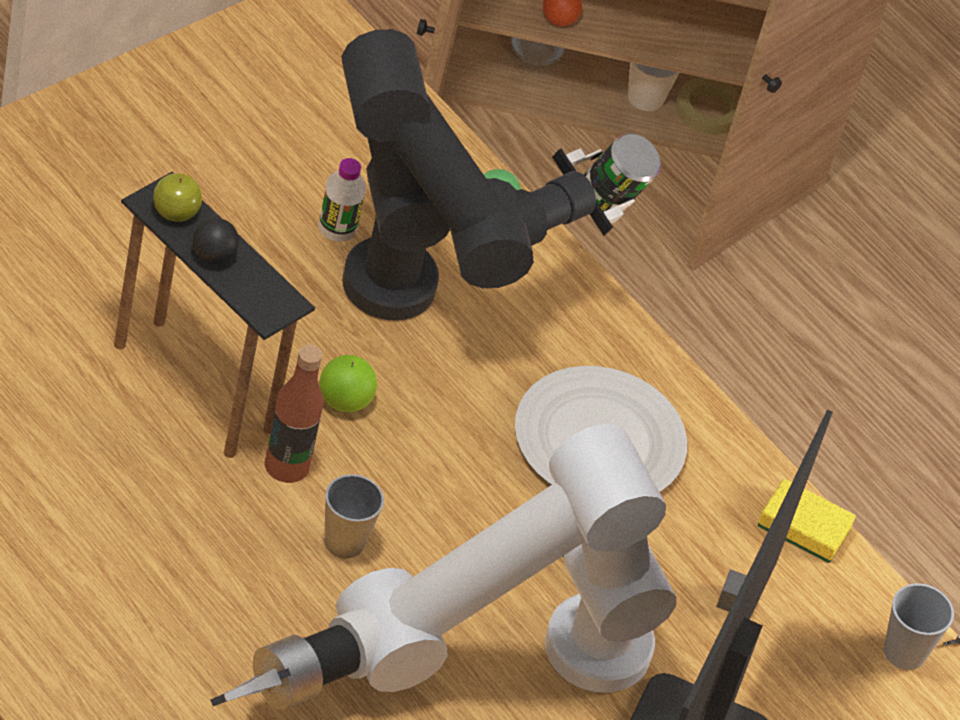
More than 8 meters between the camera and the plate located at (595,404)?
No.

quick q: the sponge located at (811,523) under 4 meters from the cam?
No.

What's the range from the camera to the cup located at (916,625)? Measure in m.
5.25

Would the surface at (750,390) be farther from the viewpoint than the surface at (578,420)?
Yes.

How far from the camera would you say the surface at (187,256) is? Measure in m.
5.12

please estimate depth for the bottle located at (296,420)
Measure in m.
5.16

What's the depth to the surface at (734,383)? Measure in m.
6.55

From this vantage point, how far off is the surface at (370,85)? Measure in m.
5.13

